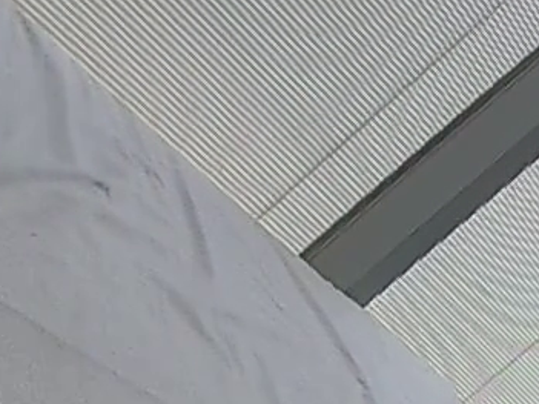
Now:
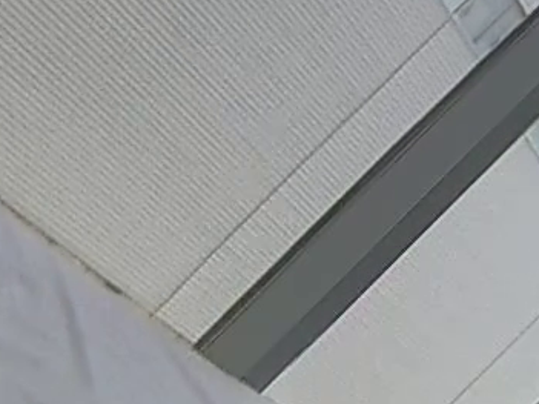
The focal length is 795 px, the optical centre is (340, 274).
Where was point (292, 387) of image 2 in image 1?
[389, 309]
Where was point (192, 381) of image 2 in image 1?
[302, 287]
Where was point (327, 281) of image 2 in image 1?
[438, 201]
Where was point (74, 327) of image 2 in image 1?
[195, 221]
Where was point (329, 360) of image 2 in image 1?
[432, 281]
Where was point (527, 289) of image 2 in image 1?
out of view
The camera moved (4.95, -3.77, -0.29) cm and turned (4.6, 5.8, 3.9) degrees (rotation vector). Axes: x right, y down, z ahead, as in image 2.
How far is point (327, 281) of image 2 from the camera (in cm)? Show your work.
In image 1: (438, 201)
Lens distortion: small
With the camera's turn undone = (438, 201) rotated by (-4.6, -5.8, -3.9) degrees = (354, 262)
Shift in x = 354 - 327 = 27 px
Pixels from centre = 354 - 340 = 14 px
Depth = (focal length * move right - pixels from centre * move ahead) / shift = (795 * 4.95 - 14 * (-0.29)) / 27 = (3935.25 - (-4.06)) / 27 = 3939.31 / 27 = 145.9 cm
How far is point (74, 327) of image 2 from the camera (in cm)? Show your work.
In image 1: (195, 221)
Lens distortion: too large to triangulate
Depth ≈ 94.0 cm
